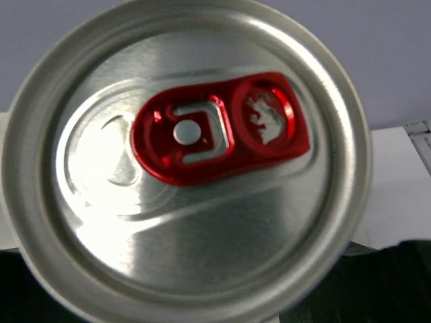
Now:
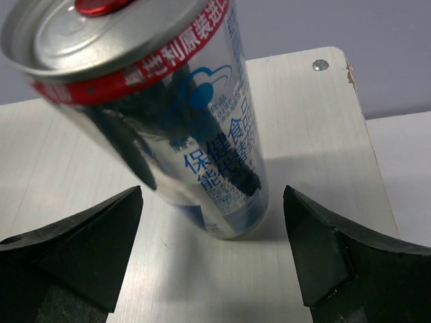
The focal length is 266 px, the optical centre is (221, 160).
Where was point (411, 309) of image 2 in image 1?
on the gripper
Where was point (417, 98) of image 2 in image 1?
[380, 120]
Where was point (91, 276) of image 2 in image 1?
on the gripper
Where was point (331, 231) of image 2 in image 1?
on the gripper
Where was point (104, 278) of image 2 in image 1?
on the gripper
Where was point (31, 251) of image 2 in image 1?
on the gripper
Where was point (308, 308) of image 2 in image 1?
on the gripper
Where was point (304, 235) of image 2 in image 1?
on the gripper
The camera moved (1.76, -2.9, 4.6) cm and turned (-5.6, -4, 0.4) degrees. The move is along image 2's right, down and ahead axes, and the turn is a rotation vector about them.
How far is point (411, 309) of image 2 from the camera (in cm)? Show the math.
Same point in image 1: it moves with the camera, so can't triangulate
Estimated depth ≈ 5.3 cm
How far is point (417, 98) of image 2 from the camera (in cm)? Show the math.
Same point in image 1: (380, 120)
Lens distortion: small
Corrected for the turn = (380, 120) rotated by (5.6, 4, -0.4) degrees = (410, 89)
Disparity in y = 89 − 98 = -9 px, too small to triangulate
Estimated depth ≈ 51.1 cm
